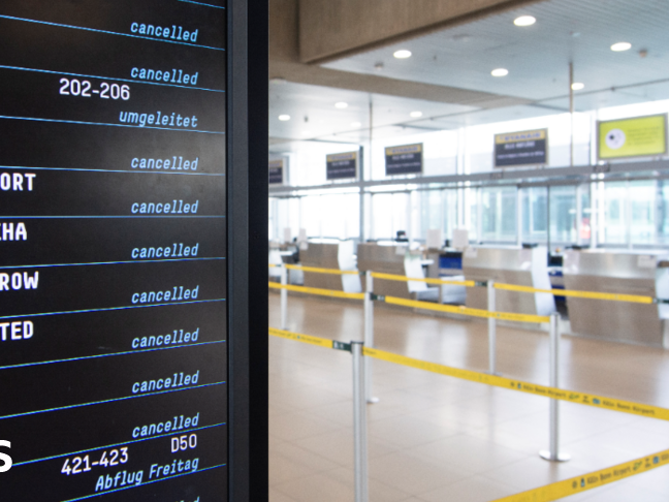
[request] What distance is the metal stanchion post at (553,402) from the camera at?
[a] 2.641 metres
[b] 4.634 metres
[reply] [b]
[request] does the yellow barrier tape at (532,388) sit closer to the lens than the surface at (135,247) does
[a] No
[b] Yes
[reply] [a]
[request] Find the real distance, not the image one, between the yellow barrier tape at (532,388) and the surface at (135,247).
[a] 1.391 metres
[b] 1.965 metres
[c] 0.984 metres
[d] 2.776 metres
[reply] [d]
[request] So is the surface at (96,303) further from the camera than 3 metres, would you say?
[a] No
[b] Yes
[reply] [a]
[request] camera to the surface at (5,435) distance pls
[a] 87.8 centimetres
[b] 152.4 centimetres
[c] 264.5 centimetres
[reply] [b]
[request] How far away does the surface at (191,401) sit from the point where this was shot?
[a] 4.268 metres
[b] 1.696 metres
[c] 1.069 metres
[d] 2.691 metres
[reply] [b]
